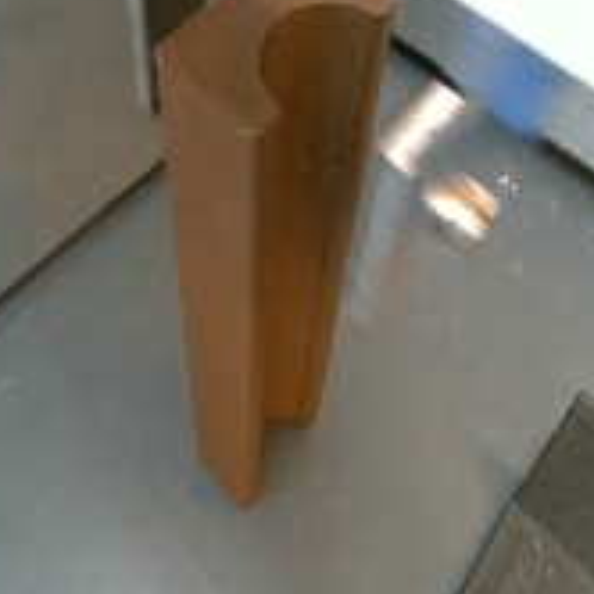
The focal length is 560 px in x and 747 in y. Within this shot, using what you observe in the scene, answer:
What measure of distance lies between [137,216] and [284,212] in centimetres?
14.7

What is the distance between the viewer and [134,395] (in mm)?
241

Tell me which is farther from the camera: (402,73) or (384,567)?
(402,73)

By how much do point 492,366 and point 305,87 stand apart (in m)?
0.166

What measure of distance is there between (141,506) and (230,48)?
156mm

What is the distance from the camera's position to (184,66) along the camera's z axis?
0.109 m

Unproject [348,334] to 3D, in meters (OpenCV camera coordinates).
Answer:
(0.023, 0.013, 0.264)

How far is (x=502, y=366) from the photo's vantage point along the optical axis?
26.5 centimetres

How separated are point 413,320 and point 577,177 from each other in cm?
12.2

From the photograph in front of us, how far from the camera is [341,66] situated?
131 mm

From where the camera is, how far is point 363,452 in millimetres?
240

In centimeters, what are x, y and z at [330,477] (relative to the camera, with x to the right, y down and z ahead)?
(1.3, 5.6, 23.4)

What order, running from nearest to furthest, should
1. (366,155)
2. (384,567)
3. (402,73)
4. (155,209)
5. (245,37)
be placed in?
1. (245,37)
2. (366,155)
3. (384,567)
4. (155,209)
5. (402,73)

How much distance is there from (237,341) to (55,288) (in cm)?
15.3

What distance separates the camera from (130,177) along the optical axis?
0.284 m

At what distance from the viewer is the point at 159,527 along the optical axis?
0.217 m

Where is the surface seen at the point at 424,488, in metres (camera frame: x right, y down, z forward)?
(0.051, 0.058, 0.236)

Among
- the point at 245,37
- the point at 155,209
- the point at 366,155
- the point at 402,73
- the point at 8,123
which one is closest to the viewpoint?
the point at 245,37

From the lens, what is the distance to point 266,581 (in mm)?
213

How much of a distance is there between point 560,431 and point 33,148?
0.795ft

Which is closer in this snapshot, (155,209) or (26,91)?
(26,91)

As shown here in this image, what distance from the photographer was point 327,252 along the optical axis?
17.4cm
